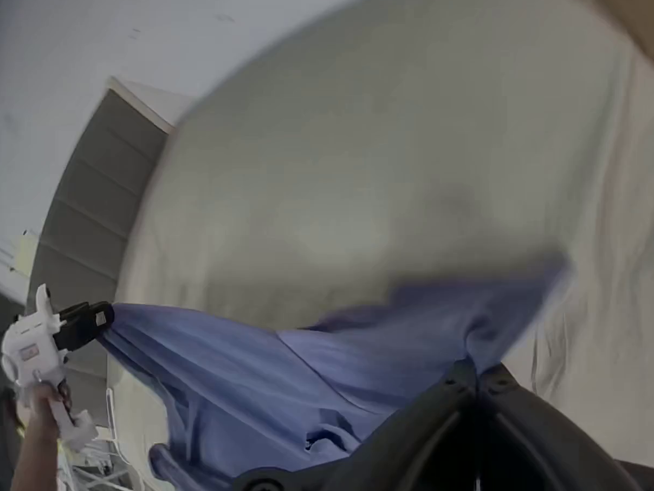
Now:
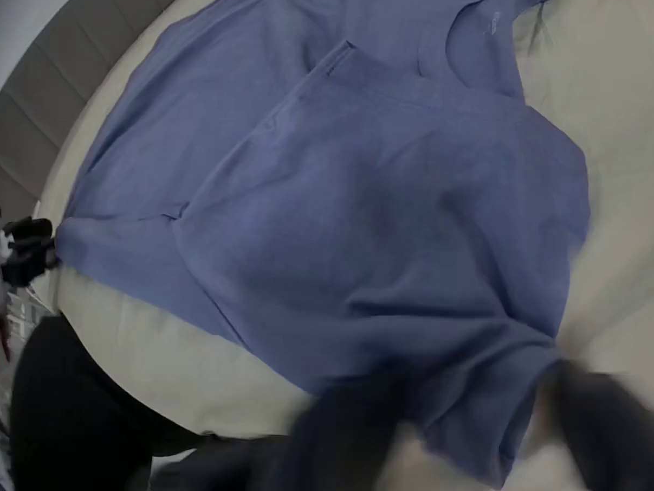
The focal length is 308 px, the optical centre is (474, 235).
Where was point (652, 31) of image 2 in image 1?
[653, 351]
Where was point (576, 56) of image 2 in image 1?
hidden
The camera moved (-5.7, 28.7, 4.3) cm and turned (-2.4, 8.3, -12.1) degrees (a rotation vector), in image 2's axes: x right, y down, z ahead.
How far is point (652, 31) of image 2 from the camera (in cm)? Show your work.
Match in image 1: (653, 351)
Lens distortion: too large to triangulate
Depth by eye ~ 19.7 cm
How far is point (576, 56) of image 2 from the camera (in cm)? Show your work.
Match in image 1: hidden, so can't triangulate
Depth by eye ~ 17.7 cm
